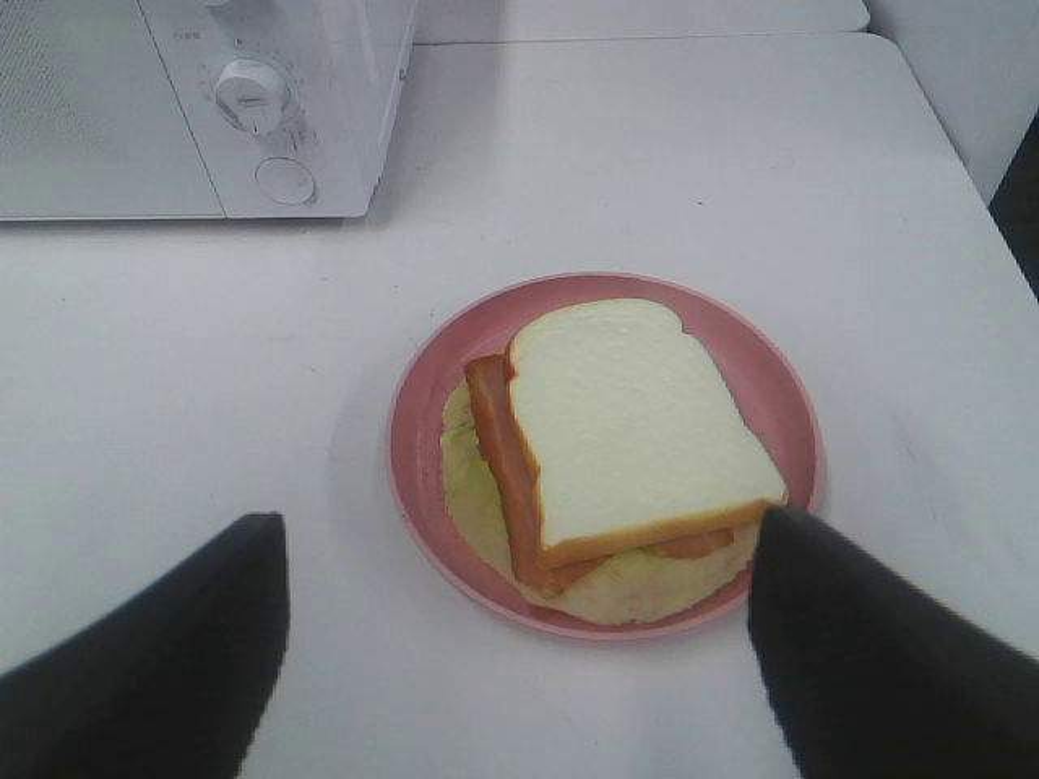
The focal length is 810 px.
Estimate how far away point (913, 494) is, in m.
0.396
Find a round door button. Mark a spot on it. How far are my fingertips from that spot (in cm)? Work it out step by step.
Where the fingertips would meet: pixel (520, 569), depth ≈ 12.0 cm
Round door button: pixel (286, 182), depth ≈ 50.2 cm
Forward = object depth − fingertip depth = 50.2 − 12.0 = 38.2 cm
Right of the fingertips ≈ -14.4 cm
Down from the fingertips ≈ -14.0 cm
Total distance = √(forward² + right² + down²) = √(38.2² + (-14.4)² + (-14.0)²) = 43.2 cm
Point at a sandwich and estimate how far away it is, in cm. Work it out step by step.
Position in the image: (611, 479)
Edges: (519, 332), (682, 609)
Size in the image = √((682 − 519)² + (609 − 332)²) = 321 px
Physical size ≈ 15.0 cm
Distance = focal length × physical size / size in the image = 810 × 15.0 / 321 = 37.9 cm
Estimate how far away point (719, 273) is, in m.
0.500
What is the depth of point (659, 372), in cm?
38.7
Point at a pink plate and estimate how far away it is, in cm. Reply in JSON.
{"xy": [767, 388], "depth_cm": 41.9}
